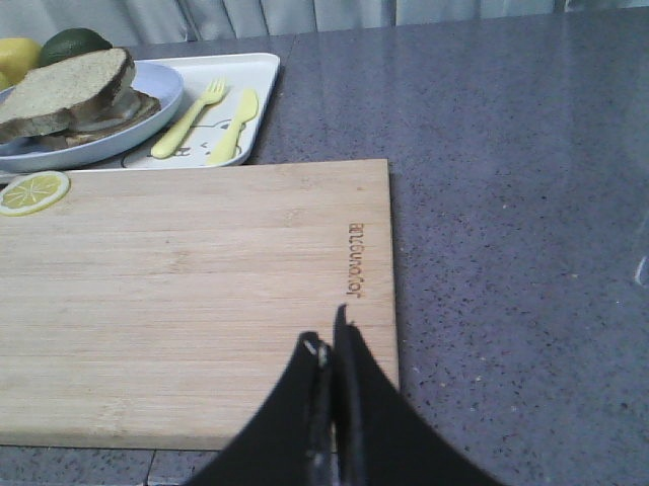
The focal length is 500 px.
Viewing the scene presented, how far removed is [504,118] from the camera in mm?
480

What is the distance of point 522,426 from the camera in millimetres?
246

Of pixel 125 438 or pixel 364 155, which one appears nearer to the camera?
pixel 125 438

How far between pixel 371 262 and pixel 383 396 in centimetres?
23.7

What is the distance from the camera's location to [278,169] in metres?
0.416

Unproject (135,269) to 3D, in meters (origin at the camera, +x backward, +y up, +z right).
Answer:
(-0.336, -0.026, -0.125)

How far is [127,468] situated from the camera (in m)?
0.250

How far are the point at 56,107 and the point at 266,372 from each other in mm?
335

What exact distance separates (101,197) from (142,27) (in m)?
0.442

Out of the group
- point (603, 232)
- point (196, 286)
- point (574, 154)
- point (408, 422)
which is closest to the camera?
point (408, 422)

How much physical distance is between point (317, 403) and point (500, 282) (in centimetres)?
26.2

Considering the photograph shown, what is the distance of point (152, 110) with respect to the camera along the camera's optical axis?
502 millimetres

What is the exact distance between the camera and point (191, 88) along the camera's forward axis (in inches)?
23.47

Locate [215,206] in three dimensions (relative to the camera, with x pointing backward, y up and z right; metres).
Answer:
(-0.384, 0.019, -0.081)

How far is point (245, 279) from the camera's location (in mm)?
318

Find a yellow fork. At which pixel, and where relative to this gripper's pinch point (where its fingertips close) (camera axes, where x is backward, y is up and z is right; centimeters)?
[189, 119], offset (-40.0, 14.7, -13.9)

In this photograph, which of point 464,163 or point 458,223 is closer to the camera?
point 458,223

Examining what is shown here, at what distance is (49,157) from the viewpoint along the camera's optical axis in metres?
0.435
